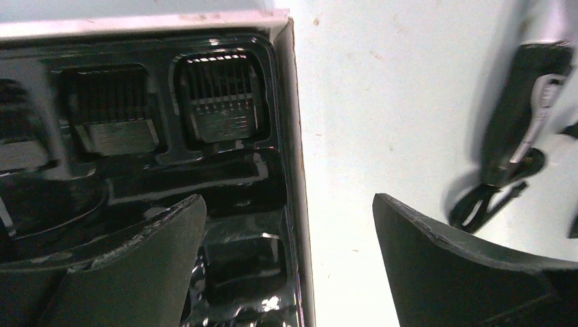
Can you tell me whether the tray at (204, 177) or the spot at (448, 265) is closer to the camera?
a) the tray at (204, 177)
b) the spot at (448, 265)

b) the spot at (448, 265)

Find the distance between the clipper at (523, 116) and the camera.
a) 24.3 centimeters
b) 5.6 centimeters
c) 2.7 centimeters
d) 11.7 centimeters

a) 24.3 centimeters

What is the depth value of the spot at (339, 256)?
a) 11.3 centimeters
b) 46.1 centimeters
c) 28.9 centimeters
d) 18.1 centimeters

c) 28.9 centimeters

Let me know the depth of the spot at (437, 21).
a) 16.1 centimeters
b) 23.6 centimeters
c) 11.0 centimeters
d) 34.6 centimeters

b) 23.6 centimeters

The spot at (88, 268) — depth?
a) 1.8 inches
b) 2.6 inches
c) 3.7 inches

b) 2.6 inches

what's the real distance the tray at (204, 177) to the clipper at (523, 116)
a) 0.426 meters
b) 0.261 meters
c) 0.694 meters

b) 0.261 meters

